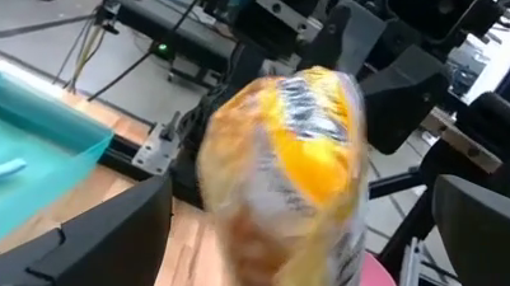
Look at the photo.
<question>What is the distance that the fingertips are from the packet @ (291, 179)? [mm] No need to be exact.</question>
<answer>11 mm.</answer>
